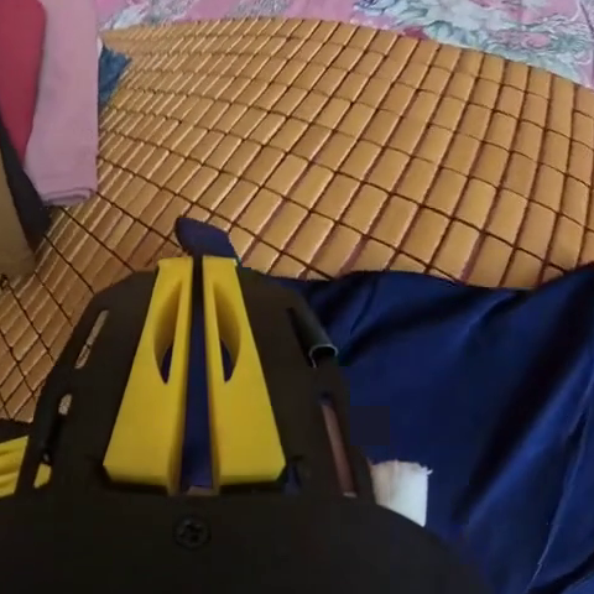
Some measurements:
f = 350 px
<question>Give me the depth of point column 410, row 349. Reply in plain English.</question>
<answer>In this image, the depth of point column 410, row 349 is roughly 193 mm.</answer>
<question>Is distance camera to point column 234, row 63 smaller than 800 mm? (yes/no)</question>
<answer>Yes.</answer>
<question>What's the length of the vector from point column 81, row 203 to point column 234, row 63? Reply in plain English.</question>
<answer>In the real scene, point column 81, row 203 and point column 234, row 63 are separated by 233 mm, point to point.</answer>
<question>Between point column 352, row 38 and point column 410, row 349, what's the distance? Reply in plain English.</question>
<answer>The direct distance between point column 352, row 38 and point column 410, row 349 works out to 307 mm.</answer>
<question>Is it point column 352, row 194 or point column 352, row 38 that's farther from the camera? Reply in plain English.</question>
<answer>Of point column 352, row 194 and point column 352, row 38, the one sitting further away is point column 352, row 38.</answer>
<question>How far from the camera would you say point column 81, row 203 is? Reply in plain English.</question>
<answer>The distance from the camera to point column 81, row 203 is 309 mm.</answer>
